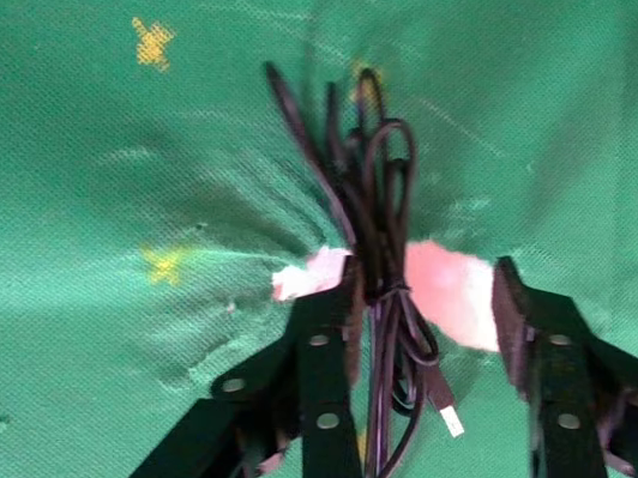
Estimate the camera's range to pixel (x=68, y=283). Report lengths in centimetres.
Roughly 17.5 cm

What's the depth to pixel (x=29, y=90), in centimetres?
Roughly 17.1 cm

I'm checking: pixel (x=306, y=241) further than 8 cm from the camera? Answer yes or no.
Yes

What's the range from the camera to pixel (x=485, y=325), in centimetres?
Roughly 18.2 cm

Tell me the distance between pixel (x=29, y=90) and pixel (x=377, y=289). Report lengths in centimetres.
Roughly 12.0 cm

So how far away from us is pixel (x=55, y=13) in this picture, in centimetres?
Roughly 17.0 cm

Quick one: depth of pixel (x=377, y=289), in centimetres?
Roughly 16.8 cm

